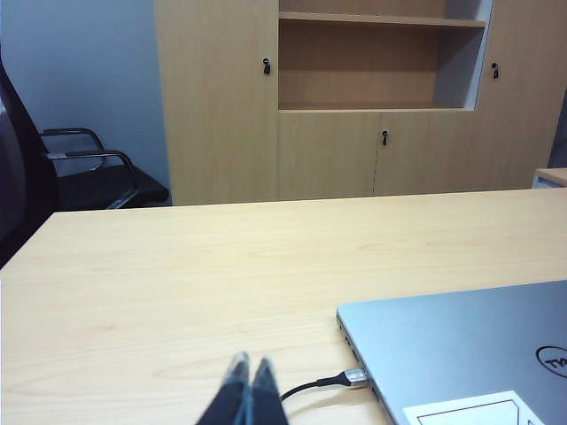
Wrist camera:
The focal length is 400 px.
- required lateral move for the Dell logo near <552, 358>: Right.
- distance camera to the silver laptop near <430, 349>: 34.6 centimeters.
- the Dell logo near <552, 358> observed depth: 33.9 centimeters.
- TCP lateral offset to the silver laptop near <430, 349>: 12.7 centimeters right.
